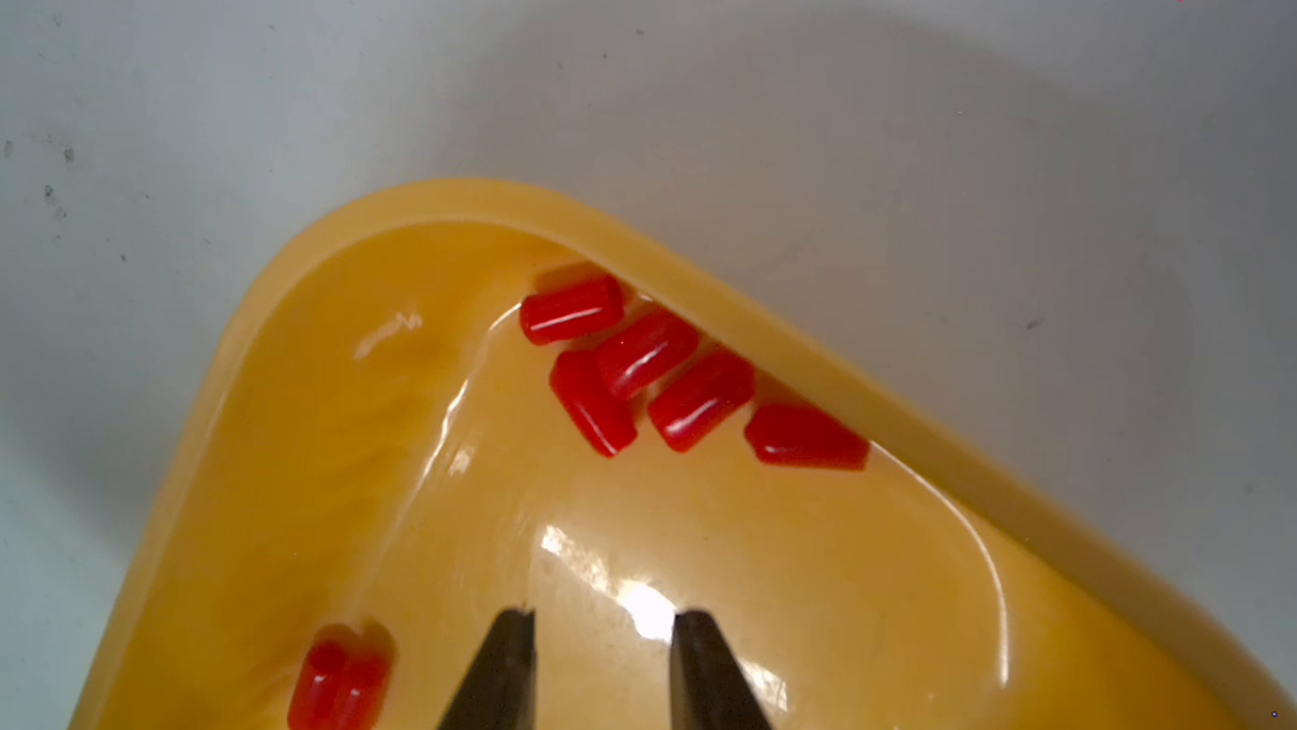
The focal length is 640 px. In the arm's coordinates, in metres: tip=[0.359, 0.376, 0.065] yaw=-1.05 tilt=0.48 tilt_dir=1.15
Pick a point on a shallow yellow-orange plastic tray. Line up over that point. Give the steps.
Shallow yellow-orange plastic tray: at (1002, 698)
Spot straight below the gripper: (655, 509)
Offset right in the image ~ 0.070 m
Offset up in the image ~ -0.027 m
Image right, in the arm's axes = (cos(yaw), sin(yaw)) = (cos(-1.05), sin(-1.05)) = (0.498, -0.867)
Image up, in the arm's axes = (-sin(yaw), cos(yaw)) = (0.867, 0.498)
Move = offset right * image right + offset up * image up = 0.070 * (0.498, -0.867) + (-0.027) * (0.867, 0.498) = (0.011, -0.074) m
Goal = tip + move = (0.359, 0.376) + (0.011, -0.074) = (0.370, 0.302) m
Length of the move = sqrt(0.011**2 + (-0.074)**2) = 0.075 m
Already lined up (within 0.02 m)? 0.075 >= 0.02, so no
